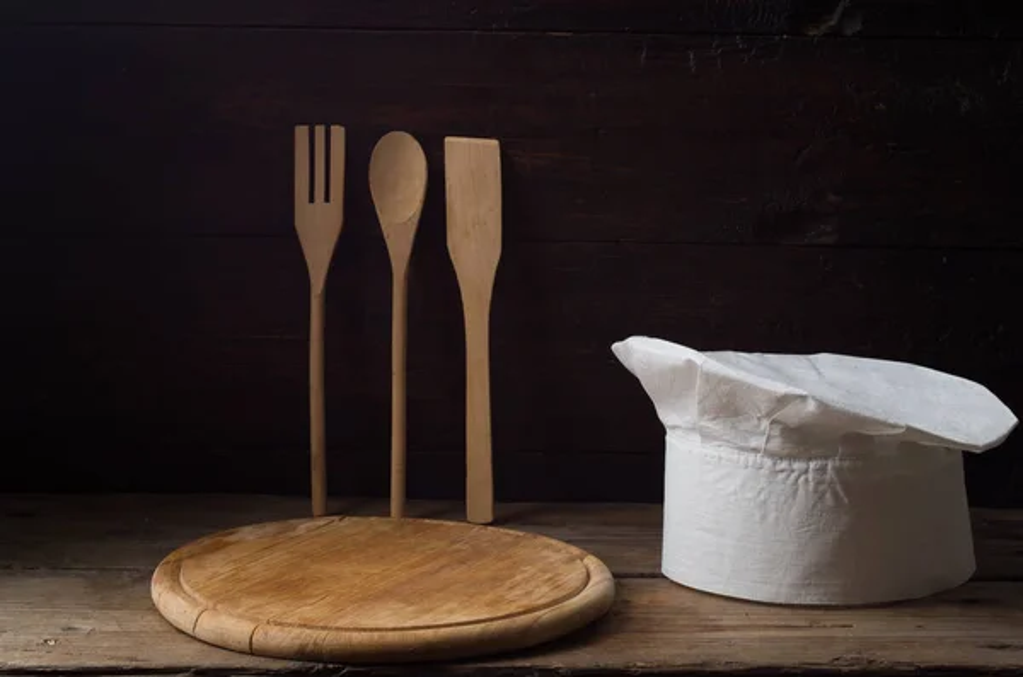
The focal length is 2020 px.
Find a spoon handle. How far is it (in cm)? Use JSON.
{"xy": [398, 393], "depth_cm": 158.5}
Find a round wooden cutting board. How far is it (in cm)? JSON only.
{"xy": [377, 589], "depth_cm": 134.5}
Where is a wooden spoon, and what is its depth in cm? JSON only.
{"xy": [398, 234], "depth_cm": 159.8}
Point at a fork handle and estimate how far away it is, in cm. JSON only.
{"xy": [317, 405], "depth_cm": 159.7}
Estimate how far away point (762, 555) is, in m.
1.360
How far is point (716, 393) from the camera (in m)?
1.352
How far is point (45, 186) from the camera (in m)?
1.642
